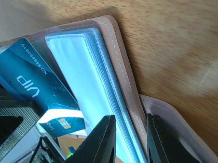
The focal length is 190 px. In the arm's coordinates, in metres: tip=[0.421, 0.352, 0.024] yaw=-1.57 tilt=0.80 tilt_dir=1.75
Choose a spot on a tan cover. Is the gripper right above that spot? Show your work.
Tan cover: pixel (117, 54)
Spot straight below the gripper: (137, 120)
Error right in the picture: about -0.013 m
Error up in the picture: about 0.035 m
Picture right, in the arm's axes = (cos(yaw), sin(yaw)) = (cos(-1.57), sin(-1.57)) = (0.001, -1.000)
Picture up, in the arm's axes = (-sin(yaw), cos(yaw)) = (1.000, 0.001)
Move = error right * picture right + error up * picture up = -0.013 * (0.001, -1.000) + 0.035 * (1.000, 0.001) = (0.035, 0.013) m
Goal = tip + move = (0.421, 0.352) + (0.035, 0.013) = (0.456, 0.365) m
Length of the move = sqrt(0.035^2 + 0.013^2) = 0.037 m
Lined up (within 0.02 m)? 0.037 >= 0.02, so no
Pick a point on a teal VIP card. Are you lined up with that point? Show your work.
Teal VIP card: pixel (25, 78)
Spot straight below the gripper: (137, 120)
Error right in the picture: about -0.094 m
Error up in the picture: about -0.012 m, after correcting for the viewing angle (in raw pixels, the point is above the landing spot)
Picture right, in the arm's axes = (cos(yaw), sin(yaw)) = (cos(-1.57), sin(-1.57)) = (0.001, -1.000)
Picture up, in the arm's axes = (-sin(yaw), cos(yaw)) = (1.000, 0.001)
Move = error right * picture right + error up * picture up = -0.094 * (0.001, -1.000) + (-0.012) * (1.000, 0.001) = (-0.012, 0.094) m
Goal = tip + move = (0.421, 0.352) + (-0.012, 0.094) = (0.409, 0.446) m
Length of the move = sqrt((-0.012)^2 + 0.094^2) = 0.095 m
Lined up (within 0.02 m)? 0.095 >= 0.02, so no
